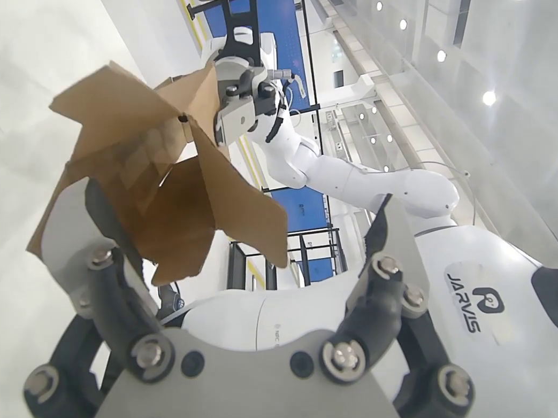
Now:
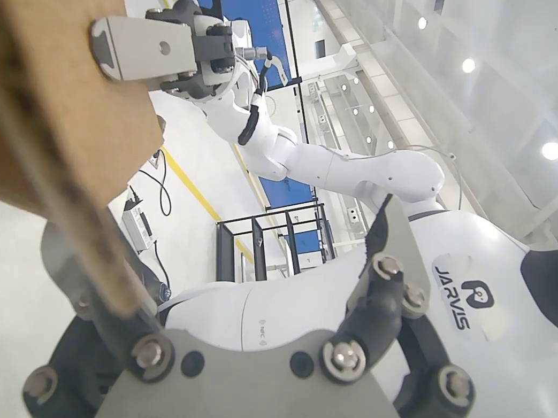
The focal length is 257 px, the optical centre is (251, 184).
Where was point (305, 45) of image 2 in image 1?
[324, 75]
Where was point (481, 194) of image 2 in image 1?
[505, 229]
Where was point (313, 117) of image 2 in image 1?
[330, 145]
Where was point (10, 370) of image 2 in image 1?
[43, 342]
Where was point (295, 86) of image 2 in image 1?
[313, 113]
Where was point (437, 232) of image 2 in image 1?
[450, 243]
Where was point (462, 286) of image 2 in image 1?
[473, 292]
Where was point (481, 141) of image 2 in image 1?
[503, 174]
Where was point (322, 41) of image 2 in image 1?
[340, 72]
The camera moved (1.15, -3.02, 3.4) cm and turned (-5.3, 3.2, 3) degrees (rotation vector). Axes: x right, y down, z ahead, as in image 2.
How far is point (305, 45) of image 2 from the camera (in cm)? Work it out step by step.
Match in image 1: (324, 75)
Lens distortion: small
Without the rotation = (324, 75) rotated by (5.3, -3.2, -3) degrees = (305, 44)
Shift in y = 44 - 45 = -1 px, too small to triangulate
Estimated depth: about 592.1 cm
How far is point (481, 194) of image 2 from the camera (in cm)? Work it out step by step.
Match in image 1: (505, 229)
Lens distortion: too large to triangulate
Estimated depth: about 399.2 cm
